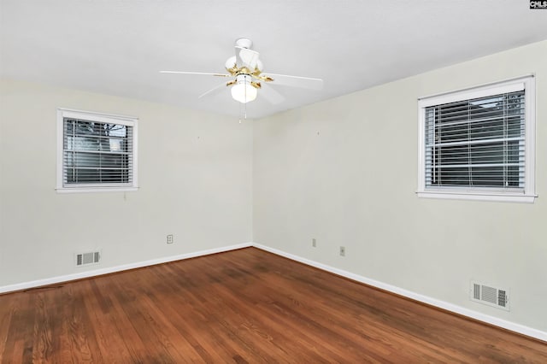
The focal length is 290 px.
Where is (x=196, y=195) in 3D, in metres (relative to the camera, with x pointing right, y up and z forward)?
(-1.30, -0.22, 4.80)

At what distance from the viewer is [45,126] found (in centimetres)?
352

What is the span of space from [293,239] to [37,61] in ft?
12.7

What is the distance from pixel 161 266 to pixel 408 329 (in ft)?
11.1

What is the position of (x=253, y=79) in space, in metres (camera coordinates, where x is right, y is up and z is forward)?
(-0.18, 0.90, 2.53)

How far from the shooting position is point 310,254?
4383 mm

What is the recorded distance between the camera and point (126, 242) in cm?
413

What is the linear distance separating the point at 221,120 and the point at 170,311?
327 centimetres

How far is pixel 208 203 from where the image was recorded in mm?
4945

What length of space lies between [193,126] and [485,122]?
3918mm

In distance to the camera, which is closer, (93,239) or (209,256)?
(93,239)

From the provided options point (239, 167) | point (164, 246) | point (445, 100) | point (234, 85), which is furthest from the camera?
point (239, 167)

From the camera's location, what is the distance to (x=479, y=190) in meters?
2.74

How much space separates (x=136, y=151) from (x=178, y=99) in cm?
98

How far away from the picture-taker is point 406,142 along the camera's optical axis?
10.7ft

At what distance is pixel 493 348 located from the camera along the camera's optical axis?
2268 mm

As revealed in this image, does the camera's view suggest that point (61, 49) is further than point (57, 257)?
No

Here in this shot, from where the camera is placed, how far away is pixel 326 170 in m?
4.15

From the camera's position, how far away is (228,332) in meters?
2.49

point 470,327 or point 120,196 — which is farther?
point 120,196

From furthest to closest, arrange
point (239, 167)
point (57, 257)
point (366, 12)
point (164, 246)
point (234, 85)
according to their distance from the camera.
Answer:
point (239, 167) > point (164, 246) > point (57, 257) > point (234, 85) > point (366, 12)

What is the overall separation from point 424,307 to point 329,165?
80.8 inches

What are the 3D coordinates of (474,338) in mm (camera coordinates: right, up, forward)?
(1682, -1311, 2395)
